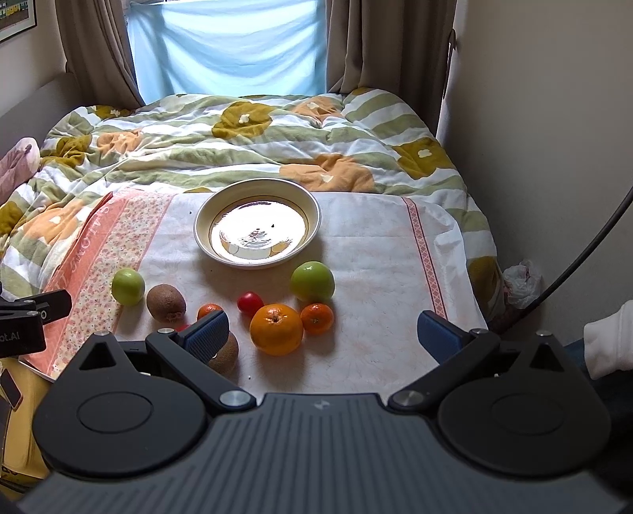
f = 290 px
Measure how far the point at column 391, row 82 and the point at column 517, row 153 are from each other. (in meters) Answer: 0.709
Depth reading at the point at column 450, row 136 (meters)? Answer: 1.290
Of the two, the point at column 517, row 153 and the point at column 169, row 339, which is closest to the camera? Answer: point at column 169, row 339
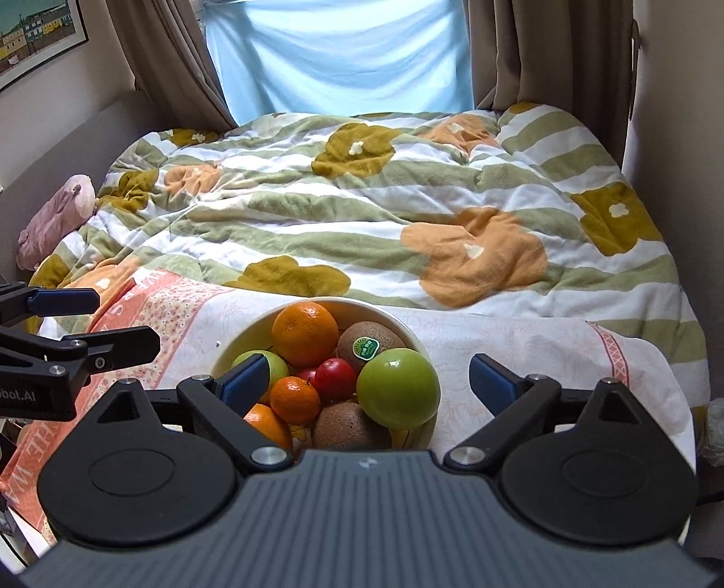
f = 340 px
Measure how far the point at column 526, row 395 and the point at column 247, row 320 are from each other. (in meters) Answer: 0.327
Depth reading at the point at column 247, row 320 (meters)? Answer: 0.357
Of the two, the point at column 219, row 77 and the point at column 600, row 313, which is closest to the camera? Answer: point at column 600, row 313
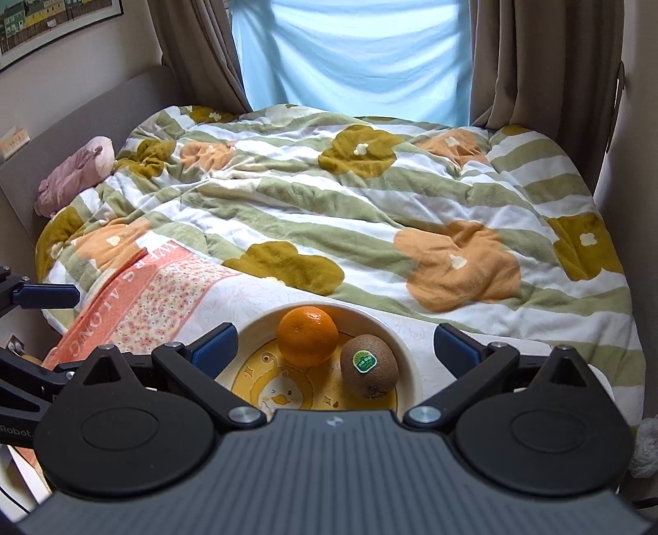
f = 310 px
Measure how far the point at column 166, row 120 and the point at column 146, row 98 are from each other. (in meters) Answer: 0.243
Depth reading at the point at column 415, row 187 (meters)? Answer: 0.730
Of the two, the point at column 214, row 486 and the point at column 356, row 41, which is closest to the camera? Answer: point at column 214, row 486
